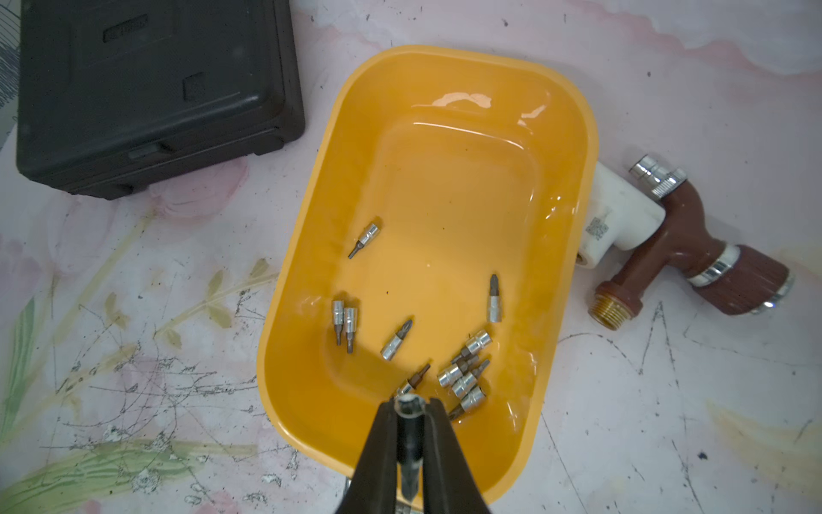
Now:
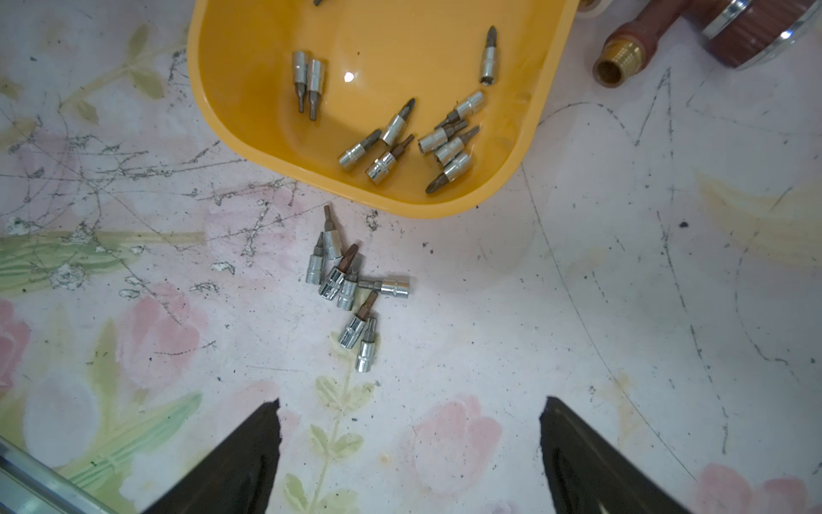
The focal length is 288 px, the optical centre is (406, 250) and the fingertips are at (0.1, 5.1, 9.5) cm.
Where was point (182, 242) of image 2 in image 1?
[238, 453]
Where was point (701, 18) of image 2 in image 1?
[684, 270]
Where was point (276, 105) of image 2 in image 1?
[320, 340]
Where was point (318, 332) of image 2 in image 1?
out of view
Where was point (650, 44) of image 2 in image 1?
[634, 305]
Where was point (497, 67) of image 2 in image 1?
[502, 307]
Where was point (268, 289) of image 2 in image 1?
[309, 503]
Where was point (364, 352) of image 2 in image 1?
out of view
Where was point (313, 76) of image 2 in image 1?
[348, 320]
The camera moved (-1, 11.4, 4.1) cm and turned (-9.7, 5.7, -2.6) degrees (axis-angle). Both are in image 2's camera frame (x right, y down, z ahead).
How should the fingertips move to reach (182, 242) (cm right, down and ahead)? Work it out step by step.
In image 1: (238, 453)
Lens distortion: small, but non-square pixels can throw off triangulation
Depth by eye ~ 20.5 cm
Right of the camera = (x - centre x) * depth / focal length = (182 - 406) * 20.5 / 288 = -15.9 cm
Down from the camera = (y - centre y) * depth / focal length = (242 - 250) * 20.5 / 288 = -0.6 cm
Offset = (right, down, depth) - fingertips = (-15.9, -0.6, 20.5) - (0.1, 5.1, 9.5) = (-16.0, -5.7, 11.0) cm
Between the fingers? no
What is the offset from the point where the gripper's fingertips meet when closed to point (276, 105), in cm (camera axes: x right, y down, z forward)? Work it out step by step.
In image 1: (320, 340)
Lens distortion: small, but non-square pixels can throw off triangulation
Depth by eye ~ 18.8 cm
Right of the camera ~ -8.5 cm
Down from the camera ~ -8.8 cm
Offset = (right, down, depth) - fingertips = (-8.5, -8.8, 18.8) - (0.1, 5.1, 9.5) = (-8.6, -13.9, 9.3) cm
Between the fingers? no
